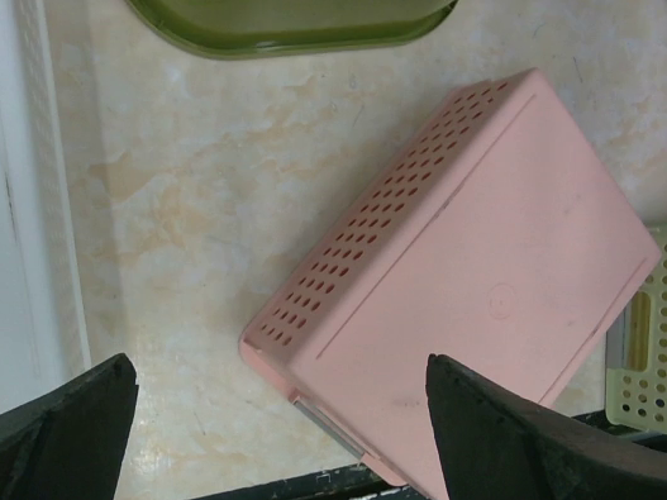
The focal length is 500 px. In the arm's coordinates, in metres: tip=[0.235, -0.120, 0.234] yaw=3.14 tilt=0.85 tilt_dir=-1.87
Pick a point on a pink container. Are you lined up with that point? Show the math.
Pink container: at (495, 250)
Spot straight below the gripper: (191, 311)
Offset right in the picture ≈ 0.195 m
Offset up in the picture ≈ 0.042 m
Picture right, in the arm's axes = (cos(yaw), sin(yaw)) = (cos(3.14), sin(3.14)) = (-1.000, 0.002)
Picture up, in the arm's axes = (-sin(yaw), cos(yaw)) = (-0.002, -1.000)
Move = offset right · picture right + offset up · picture up = 0.195 · (-1.000, 0.002) + 0.042 · (-0.002, -1.000) = (-0.195, -0.042) m
Goal = tip + move = (0.235, -0.120) + (-0.195, -0.042) = (0.040, -0.162) m
Length of the move = √((-0.195)² + (-0.042)²) = 0.199 m
Lined up (within 0.02 m)? 0.199 ≥ 0.02, so no
